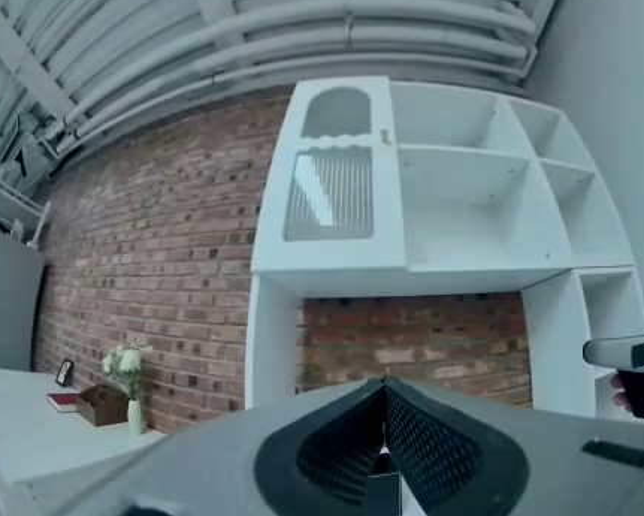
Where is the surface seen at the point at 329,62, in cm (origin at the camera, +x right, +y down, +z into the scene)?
(-1.3, -110.5, 107.2)

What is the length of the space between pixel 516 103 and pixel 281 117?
3.435 feet

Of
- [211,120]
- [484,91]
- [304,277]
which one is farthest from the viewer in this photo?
[211,120]

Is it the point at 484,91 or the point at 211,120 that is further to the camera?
the point at 211,120

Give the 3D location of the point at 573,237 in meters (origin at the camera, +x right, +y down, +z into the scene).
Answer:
(0.840, -0.086, 0.476)

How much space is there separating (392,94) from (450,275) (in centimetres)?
61.9

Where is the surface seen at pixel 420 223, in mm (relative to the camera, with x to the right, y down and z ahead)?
(308, -113, 664)

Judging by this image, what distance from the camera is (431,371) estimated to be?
56.4cm

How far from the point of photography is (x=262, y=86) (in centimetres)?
125.8

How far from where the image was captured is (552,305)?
37.1cm

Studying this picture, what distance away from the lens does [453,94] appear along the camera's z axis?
1.878 feet

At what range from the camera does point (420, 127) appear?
712 mm

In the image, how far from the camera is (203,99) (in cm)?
136.0

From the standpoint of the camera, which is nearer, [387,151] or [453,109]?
[387,151]

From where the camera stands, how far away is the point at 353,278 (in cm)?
45.2

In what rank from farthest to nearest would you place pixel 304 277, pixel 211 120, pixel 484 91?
pixel 211 120 → pixel 484 91 → pixel 304 277

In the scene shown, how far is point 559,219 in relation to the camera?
13.76 inches

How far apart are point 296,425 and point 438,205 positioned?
2.484 feet

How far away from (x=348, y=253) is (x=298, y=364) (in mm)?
435

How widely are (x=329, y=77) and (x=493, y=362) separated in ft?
5.350

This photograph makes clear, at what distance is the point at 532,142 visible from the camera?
61.2 centimetres

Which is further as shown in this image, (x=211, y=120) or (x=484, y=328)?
(x=211, y=120)

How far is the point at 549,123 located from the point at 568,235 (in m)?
0.450
